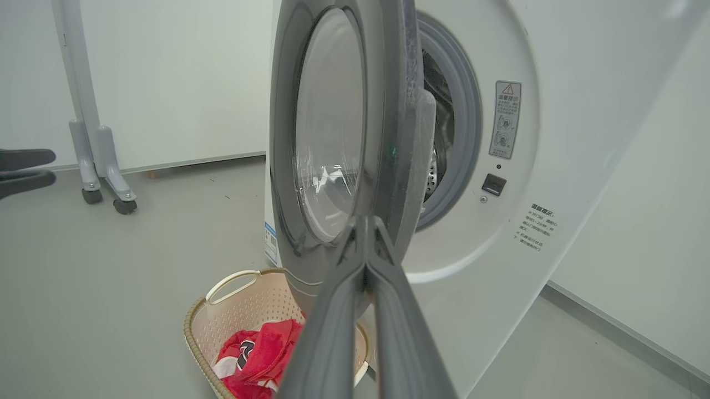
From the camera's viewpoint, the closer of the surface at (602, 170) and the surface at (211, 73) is the surface at (602, 170).
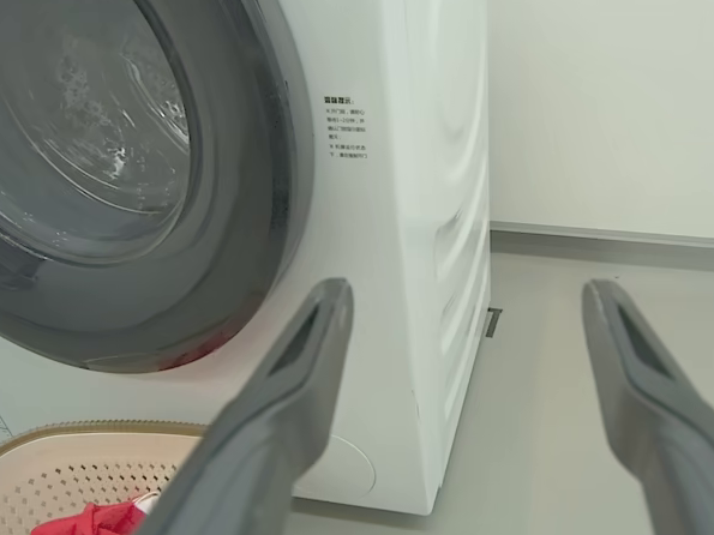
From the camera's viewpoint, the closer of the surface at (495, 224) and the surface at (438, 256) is the surface at (438, 256).
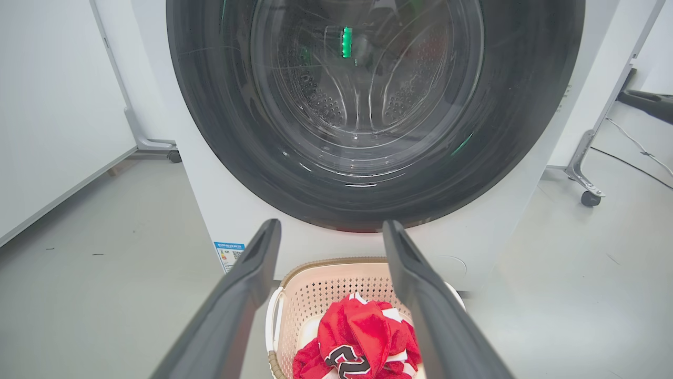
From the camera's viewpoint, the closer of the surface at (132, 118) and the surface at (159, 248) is the surface at (159, 248).
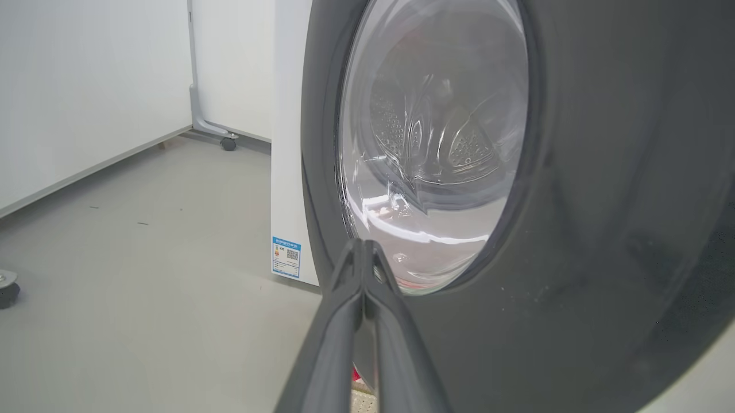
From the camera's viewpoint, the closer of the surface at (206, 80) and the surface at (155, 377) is the surface at (155, 377).
